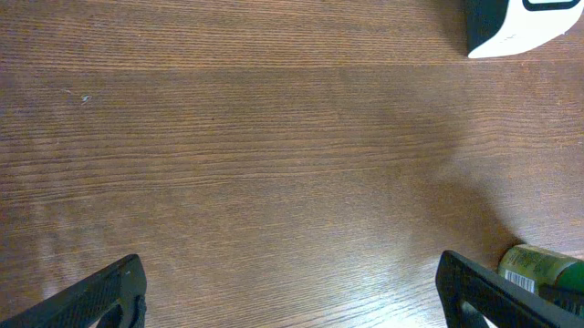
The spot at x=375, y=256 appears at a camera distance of 31 cm.
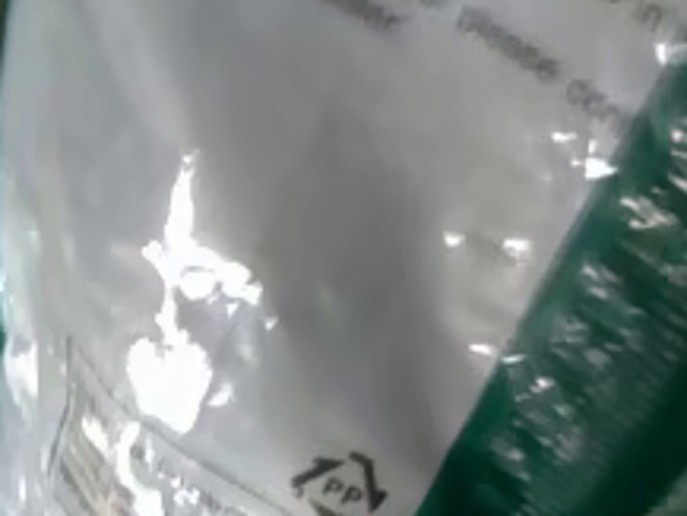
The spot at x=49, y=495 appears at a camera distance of 12 cm.
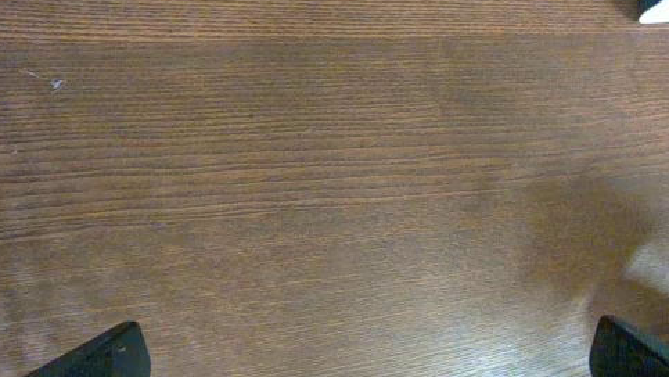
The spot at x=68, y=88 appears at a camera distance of 26 cm.
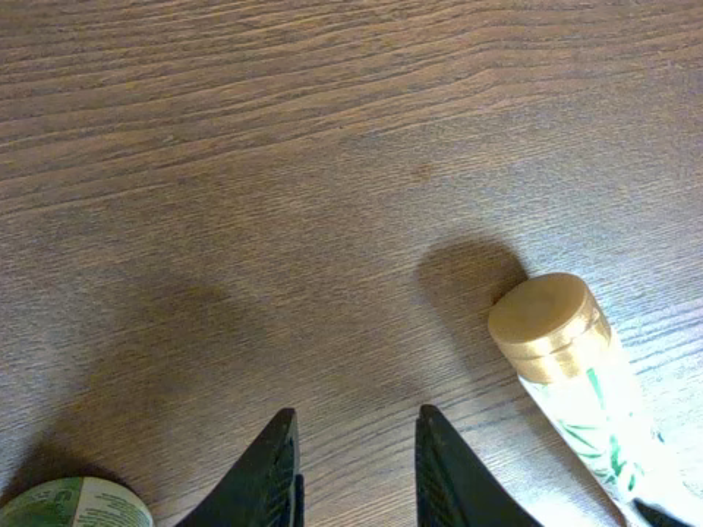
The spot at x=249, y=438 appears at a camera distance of 22 cm.
